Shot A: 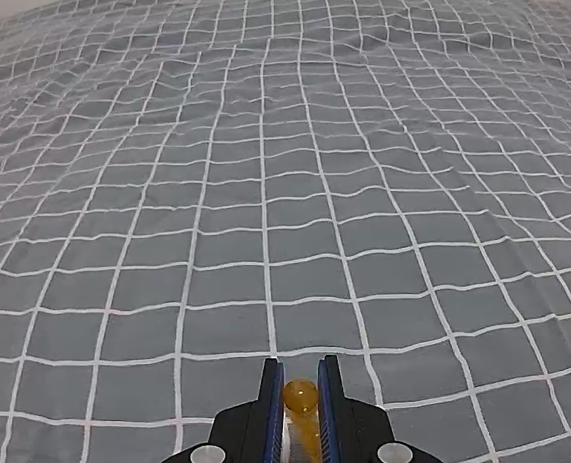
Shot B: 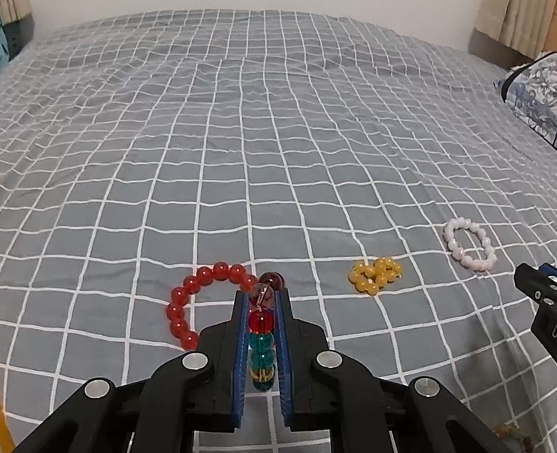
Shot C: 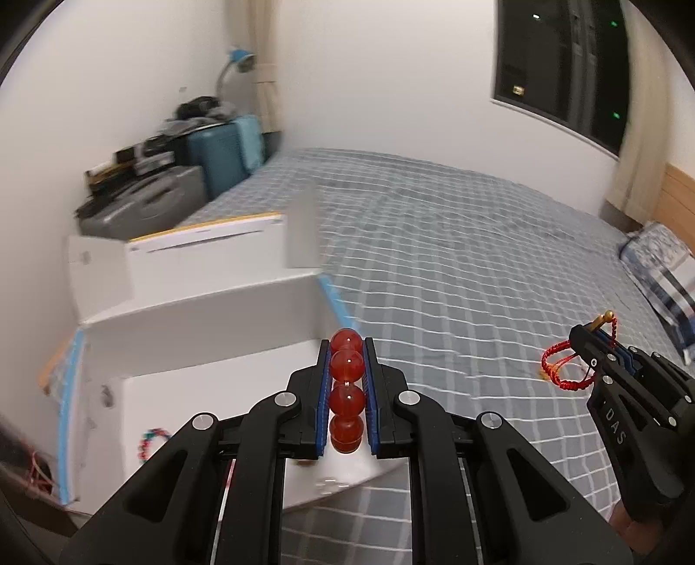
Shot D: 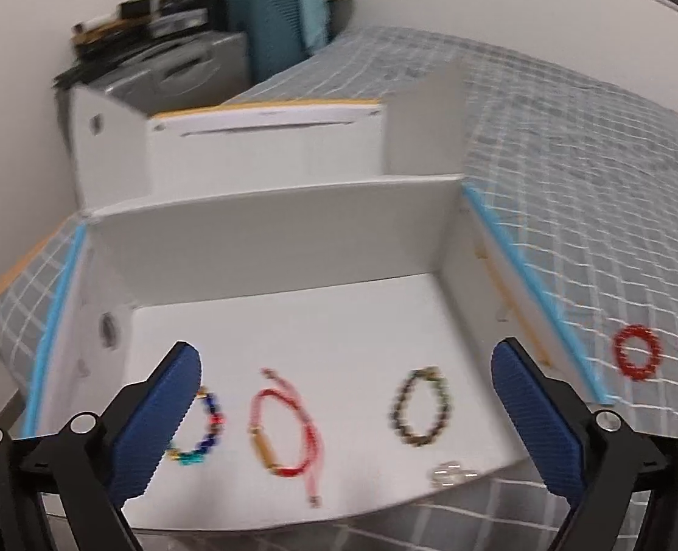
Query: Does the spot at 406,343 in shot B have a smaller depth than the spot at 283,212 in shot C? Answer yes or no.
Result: yes
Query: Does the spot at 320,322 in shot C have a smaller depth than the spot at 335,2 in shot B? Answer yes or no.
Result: yes
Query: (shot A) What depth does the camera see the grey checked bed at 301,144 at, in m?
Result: about 0.407 m
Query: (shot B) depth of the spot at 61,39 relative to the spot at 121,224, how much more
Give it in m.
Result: about 0.444 m
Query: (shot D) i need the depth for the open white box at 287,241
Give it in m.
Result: about 0.325 m
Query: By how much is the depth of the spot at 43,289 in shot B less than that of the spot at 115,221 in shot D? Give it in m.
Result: 0.065 m
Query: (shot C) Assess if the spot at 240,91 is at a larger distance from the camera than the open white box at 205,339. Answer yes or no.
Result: yes
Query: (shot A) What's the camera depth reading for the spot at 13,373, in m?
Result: about 0.206 m
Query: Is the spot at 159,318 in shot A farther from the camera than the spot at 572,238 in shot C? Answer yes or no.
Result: no
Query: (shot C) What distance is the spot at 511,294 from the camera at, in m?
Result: about 0.508 m
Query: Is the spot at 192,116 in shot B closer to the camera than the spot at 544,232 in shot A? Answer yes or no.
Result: no
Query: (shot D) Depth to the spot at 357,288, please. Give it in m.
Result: about 0.379 m
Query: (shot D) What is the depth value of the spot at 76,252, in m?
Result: about 0.235 m
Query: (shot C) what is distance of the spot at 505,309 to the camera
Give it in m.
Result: about 0.468 m
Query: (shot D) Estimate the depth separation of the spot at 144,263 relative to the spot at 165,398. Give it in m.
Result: about 0.220 m
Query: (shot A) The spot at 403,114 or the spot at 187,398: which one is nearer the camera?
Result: the spot at 187,398
